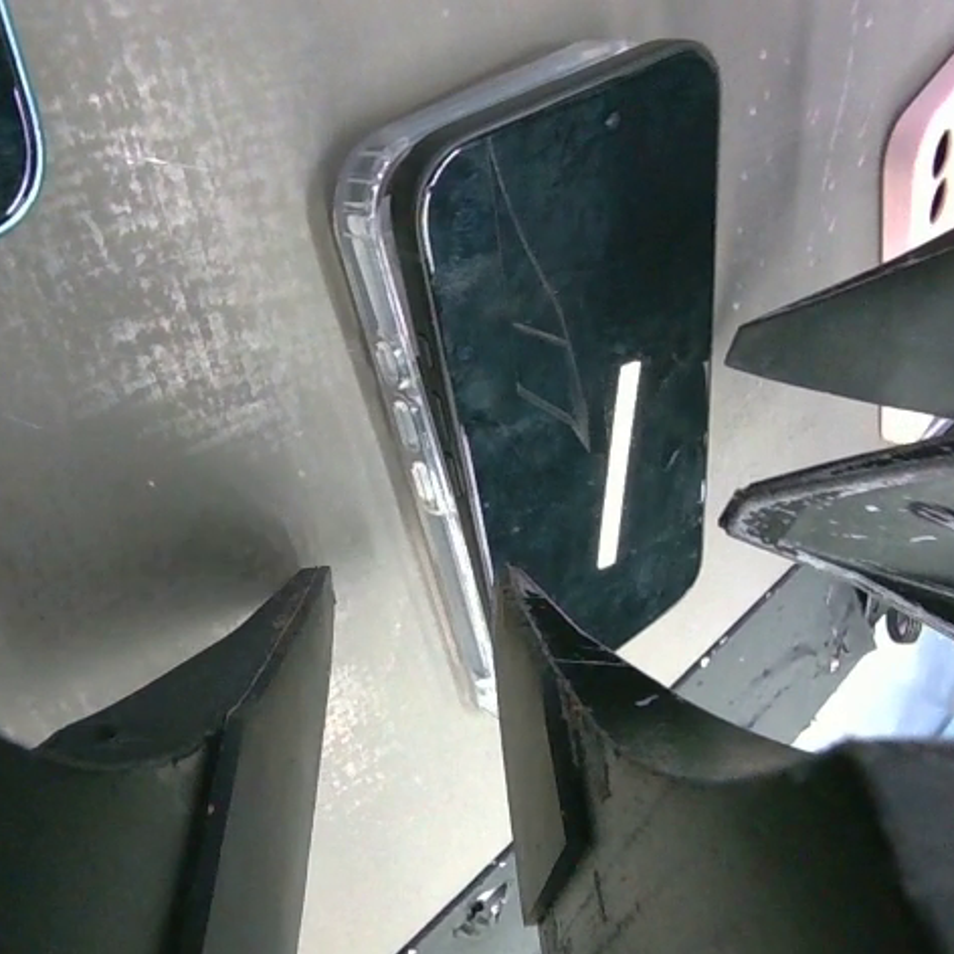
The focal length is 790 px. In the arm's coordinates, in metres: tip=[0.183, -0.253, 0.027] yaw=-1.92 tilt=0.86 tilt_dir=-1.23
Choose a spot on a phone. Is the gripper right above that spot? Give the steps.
Phone: pixel (526, 223)
Where the gripper would land: (359, 561)
Offset right in the picture ≈ 0.022 m
Offset up in the picture ≈ 0.065 m
Picture right, in the arm's axes = (cos(yaw), sin(yaw)) = (cos(-1.92), sin(-1.92)) = (-0.342, -0.940)
Picture up, in the arm's axes = (-sin(yaw), cos(yaw)) = (0.940, -0.342)
Move = offset right × picture right + offset up × picture up = 0.022 × (-0.342, -0.940) + 0.065 × (0.940, -0.342) = (0.054, -0.043) m
Goal = tip + move = (0.183, -0.253) + (0.054, -0.043) = (0.237, -0.296) m
Length of the move = √(0.054² + (-0.043)²) = 0.069 m
Lined up (within 0.02 m)? 0.069 ≥ 0.02, so no
